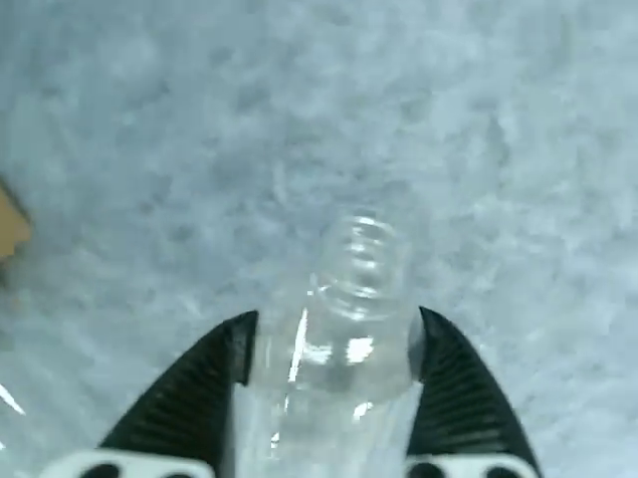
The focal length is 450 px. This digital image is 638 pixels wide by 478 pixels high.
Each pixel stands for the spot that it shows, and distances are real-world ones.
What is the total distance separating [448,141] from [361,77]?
23 mm

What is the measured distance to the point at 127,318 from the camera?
13.2 centimetres

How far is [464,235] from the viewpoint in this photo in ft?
0.35

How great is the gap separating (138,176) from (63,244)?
0.03 m

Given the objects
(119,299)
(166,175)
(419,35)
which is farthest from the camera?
(119,299)

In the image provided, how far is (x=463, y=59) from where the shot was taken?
0.09 meters

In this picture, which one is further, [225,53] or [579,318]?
[579,318]

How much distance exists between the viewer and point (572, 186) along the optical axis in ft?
0.33

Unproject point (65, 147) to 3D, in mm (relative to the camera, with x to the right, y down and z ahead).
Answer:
(-56, -20, 102)

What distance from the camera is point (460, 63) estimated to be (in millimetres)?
87

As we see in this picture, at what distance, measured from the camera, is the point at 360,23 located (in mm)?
84

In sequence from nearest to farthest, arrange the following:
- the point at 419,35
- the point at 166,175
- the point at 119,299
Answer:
the point at 419,35
the point at 166,175
the point at 119,299

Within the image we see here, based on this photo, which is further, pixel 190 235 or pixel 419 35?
pixel 190 235

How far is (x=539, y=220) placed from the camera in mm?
105

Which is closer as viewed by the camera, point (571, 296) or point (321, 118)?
point (321, 118)

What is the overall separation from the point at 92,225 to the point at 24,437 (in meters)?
0.11

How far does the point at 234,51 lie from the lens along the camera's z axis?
8.8 centimetres

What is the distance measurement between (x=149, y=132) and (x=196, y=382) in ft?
0.18

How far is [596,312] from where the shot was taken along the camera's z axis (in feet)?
0.39

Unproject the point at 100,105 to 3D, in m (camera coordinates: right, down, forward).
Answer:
(-0.045, -0.028, 0.096)

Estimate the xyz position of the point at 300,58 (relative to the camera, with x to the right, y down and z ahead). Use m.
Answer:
(-0.003, -0.035, 0.088)

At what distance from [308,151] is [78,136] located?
5.0cm
